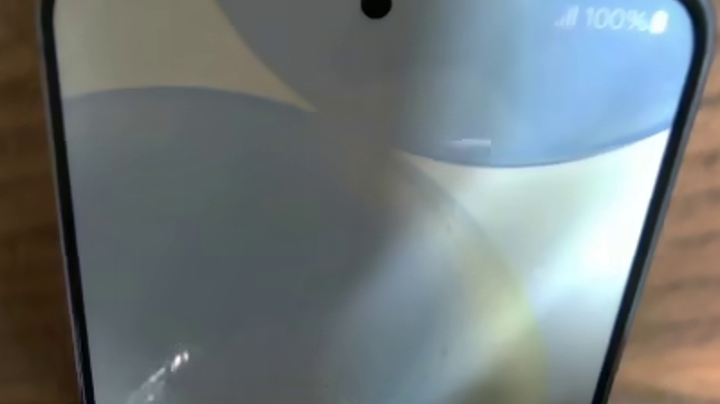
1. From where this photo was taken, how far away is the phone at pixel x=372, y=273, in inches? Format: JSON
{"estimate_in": 2.8}
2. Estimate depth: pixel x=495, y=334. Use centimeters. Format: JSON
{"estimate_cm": 7.6}
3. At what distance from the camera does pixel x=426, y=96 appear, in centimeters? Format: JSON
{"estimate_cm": 6.5}
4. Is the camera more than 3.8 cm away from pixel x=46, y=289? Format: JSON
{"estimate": true}
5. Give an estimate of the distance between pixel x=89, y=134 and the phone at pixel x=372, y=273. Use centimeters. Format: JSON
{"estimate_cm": 3.7}
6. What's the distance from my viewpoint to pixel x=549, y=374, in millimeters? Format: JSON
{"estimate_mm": 79}
